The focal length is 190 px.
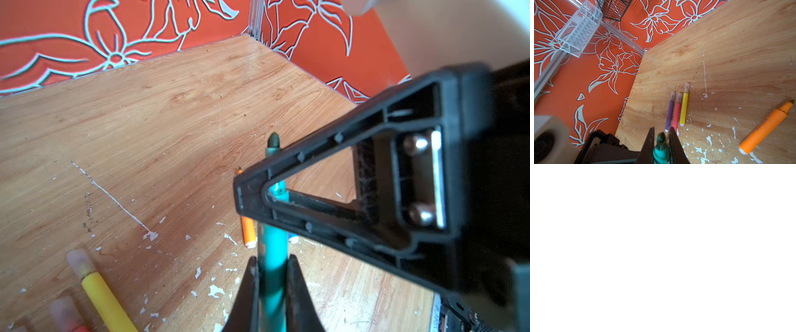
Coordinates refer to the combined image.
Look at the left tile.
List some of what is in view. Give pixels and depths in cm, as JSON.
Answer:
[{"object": "green pen", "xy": [272, 276], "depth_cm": 8.1}]

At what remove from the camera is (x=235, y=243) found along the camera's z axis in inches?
10.25

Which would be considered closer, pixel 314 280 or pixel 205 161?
pixel 314 280

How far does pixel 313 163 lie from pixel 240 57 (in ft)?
1.85

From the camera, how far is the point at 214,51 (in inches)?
21.35

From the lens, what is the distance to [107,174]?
10.99 inches

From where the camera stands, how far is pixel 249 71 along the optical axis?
519 mm

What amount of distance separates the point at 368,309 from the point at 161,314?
25.5 centimetres

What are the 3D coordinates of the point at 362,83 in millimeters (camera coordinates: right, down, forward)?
(288, -216, 572)

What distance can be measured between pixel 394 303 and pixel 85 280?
1.243 feet

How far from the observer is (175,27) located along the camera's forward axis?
1.626 feet

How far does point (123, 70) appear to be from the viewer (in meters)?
0.42

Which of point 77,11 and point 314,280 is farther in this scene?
point 77,11

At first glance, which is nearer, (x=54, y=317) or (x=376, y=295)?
(x=54, y=317)

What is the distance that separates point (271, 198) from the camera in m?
0.08

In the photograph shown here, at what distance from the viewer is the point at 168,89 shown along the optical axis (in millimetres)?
412

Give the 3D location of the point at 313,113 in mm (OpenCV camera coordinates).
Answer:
(112, -110, 469)

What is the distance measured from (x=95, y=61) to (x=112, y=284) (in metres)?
0.44
